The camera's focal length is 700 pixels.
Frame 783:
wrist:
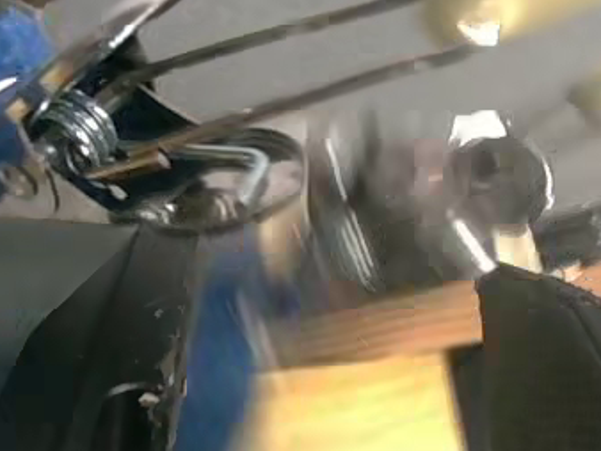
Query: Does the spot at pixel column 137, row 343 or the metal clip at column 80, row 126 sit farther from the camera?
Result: the metal clip at column 80, row 126
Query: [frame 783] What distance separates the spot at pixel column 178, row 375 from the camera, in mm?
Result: 68 mm
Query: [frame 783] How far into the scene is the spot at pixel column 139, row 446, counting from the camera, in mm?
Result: 66 mm
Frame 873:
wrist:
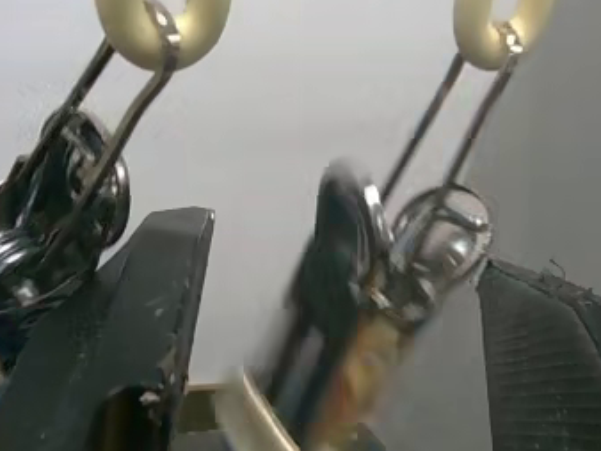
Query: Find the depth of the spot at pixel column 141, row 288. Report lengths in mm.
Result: 76 mm
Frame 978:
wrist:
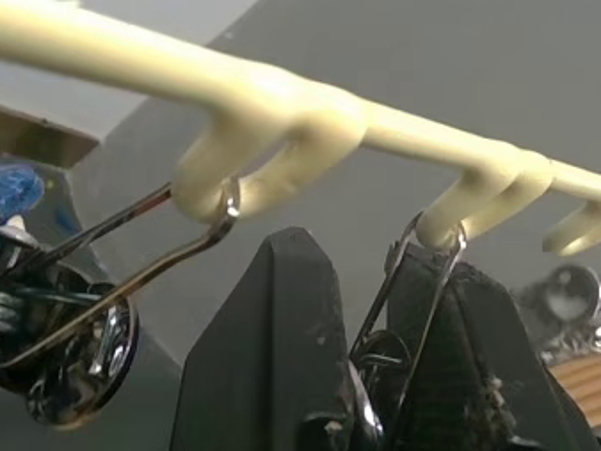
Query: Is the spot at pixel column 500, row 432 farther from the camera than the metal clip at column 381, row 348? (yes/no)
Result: no
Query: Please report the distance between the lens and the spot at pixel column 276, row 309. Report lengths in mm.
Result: 73 mm
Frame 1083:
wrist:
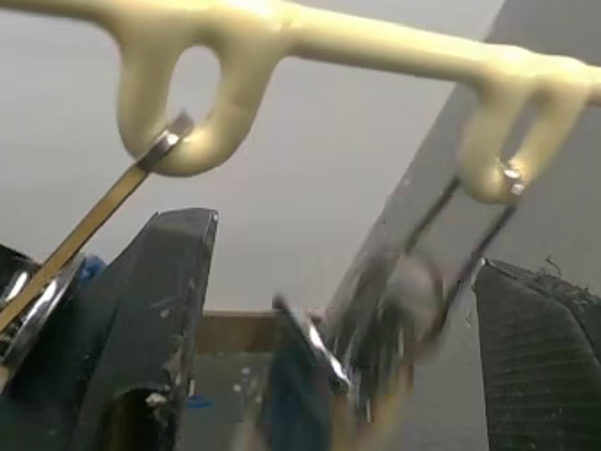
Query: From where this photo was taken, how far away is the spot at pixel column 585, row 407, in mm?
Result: 73 mm
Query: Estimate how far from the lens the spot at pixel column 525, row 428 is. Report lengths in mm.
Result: 82 mm
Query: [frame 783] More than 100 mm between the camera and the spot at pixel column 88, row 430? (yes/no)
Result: no
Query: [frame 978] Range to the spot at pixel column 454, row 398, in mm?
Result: 71 mm
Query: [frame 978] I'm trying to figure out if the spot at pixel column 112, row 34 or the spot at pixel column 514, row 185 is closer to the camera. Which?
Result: the spot at pixel column 112, row 34
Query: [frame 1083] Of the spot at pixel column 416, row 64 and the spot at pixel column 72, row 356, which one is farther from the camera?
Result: the spot at pixel column 416, row 64
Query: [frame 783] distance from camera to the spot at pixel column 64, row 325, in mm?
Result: 71 mm
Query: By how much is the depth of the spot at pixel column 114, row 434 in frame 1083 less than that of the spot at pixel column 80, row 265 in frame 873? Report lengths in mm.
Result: 26 mm
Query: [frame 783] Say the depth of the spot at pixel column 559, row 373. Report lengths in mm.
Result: 79 mm
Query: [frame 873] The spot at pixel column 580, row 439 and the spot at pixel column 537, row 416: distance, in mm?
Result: 8 mm
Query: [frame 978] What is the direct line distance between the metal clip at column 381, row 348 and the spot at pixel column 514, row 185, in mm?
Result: 28 mm
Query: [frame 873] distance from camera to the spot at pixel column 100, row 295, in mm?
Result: 74 mm
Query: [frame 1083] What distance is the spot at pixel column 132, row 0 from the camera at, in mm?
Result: 69 mm
